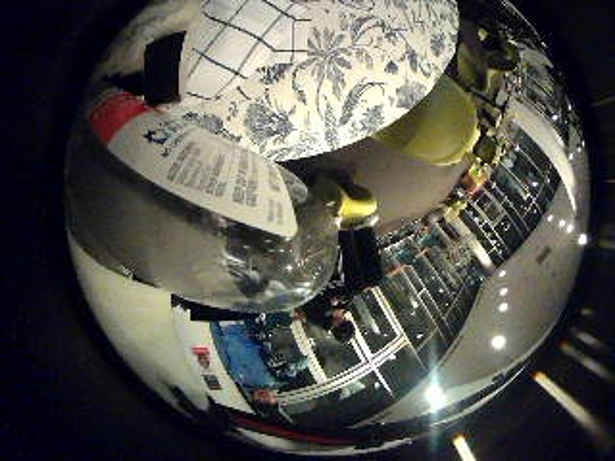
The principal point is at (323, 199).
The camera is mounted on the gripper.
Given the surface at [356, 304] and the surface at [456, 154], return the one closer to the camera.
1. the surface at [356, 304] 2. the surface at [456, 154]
2. the surface at [456, 154]

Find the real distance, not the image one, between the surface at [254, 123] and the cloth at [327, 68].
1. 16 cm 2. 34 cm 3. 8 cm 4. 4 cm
1. 16 cm

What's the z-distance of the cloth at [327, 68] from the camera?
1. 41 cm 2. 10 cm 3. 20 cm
3. 20 cm

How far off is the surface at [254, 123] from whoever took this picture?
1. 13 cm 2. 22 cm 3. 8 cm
2. 22 cm

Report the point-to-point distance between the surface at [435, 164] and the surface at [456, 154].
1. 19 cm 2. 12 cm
2. 12 cm

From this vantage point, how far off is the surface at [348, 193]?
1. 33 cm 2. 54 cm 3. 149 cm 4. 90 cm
3. 149 cm

